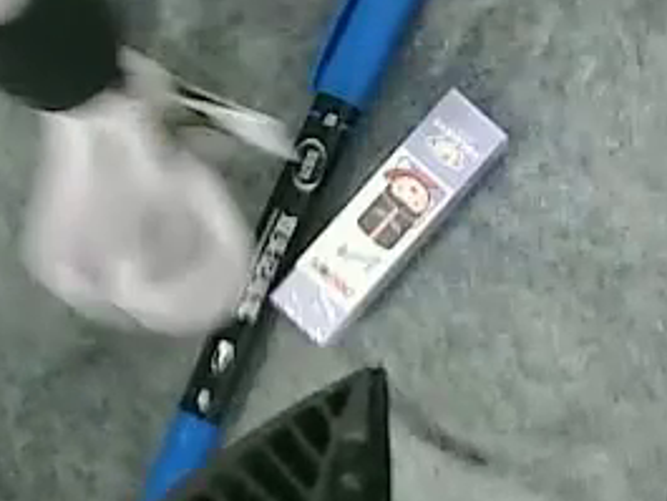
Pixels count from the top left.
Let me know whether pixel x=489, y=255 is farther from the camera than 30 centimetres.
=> No.
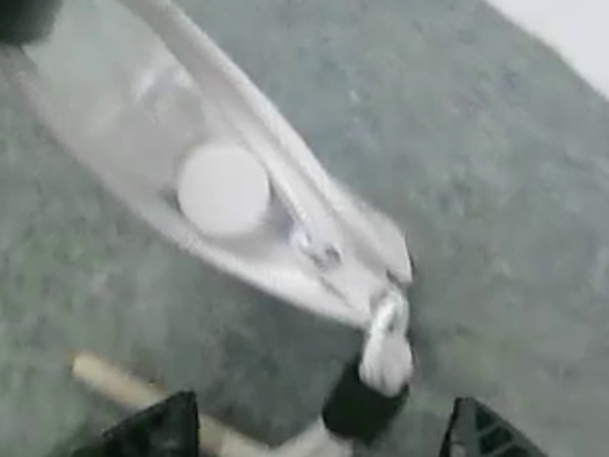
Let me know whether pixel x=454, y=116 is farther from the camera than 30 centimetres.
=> Yes.
